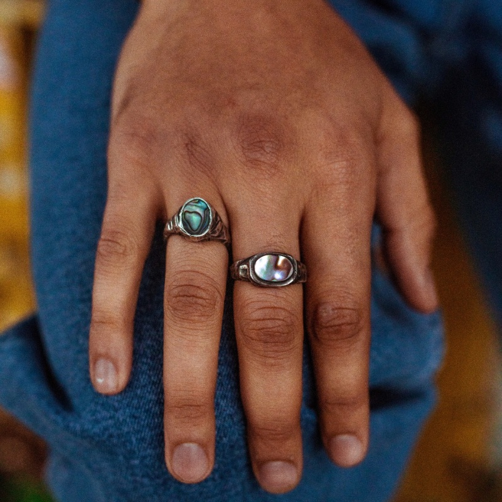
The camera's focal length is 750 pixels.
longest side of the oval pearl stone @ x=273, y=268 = 1 cm
